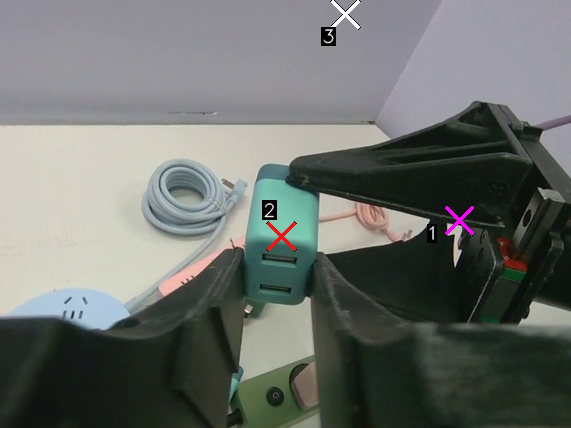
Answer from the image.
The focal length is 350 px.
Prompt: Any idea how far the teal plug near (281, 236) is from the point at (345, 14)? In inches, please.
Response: About 26.4 inches

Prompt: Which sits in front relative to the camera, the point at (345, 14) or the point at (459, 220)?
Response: The point at (459, 220)

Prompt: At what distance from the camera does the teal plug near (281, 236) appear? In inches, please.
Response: About 4.8 inches

